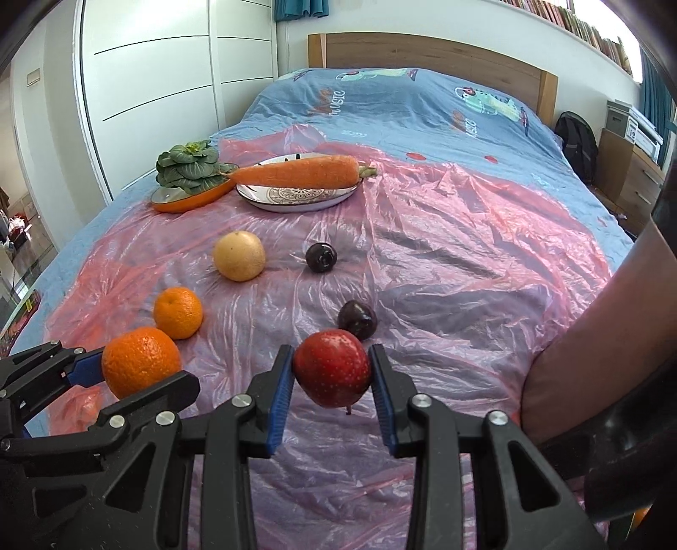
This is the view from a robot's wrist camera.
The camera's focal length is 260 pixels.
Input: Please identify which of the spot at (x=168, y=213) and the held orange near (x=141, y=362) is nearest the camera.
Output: Looks like the held orange near (x=141, y=362).
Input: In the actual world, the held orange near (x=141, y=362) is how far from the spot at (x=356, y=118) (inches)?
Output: approx 37.5 inches
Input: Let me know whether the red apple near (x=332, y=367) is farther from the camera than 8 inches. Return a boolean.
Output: False
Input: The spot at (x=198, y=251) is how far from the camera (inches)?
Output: It's 10.5 inches away.
